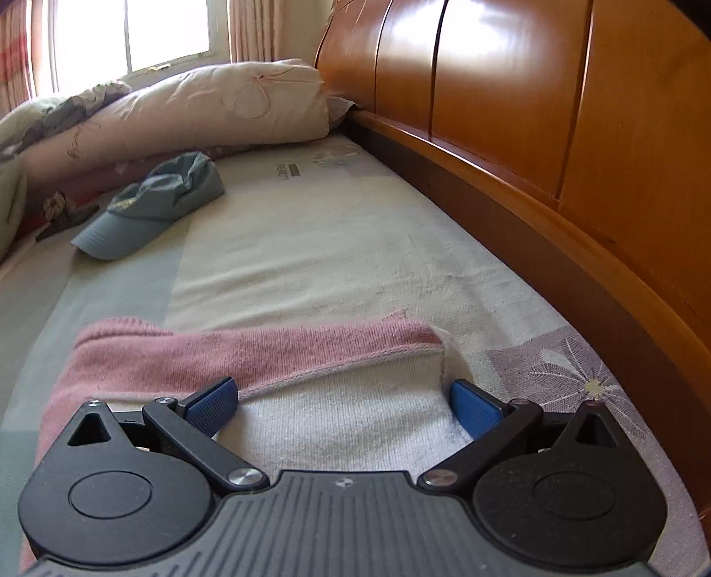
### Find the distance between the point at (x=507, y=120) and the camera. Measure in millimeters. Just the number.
257

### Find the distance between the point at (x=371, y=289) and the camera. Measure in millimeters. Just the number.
257

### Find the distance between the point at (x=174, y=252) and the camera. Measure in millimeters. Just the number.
331

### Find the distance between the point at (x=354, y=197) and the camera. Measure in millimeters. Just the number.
405

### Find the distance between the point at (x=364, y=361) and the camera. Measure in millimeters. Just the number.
139

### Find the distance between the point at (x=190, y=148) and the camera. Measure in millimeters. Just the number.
578

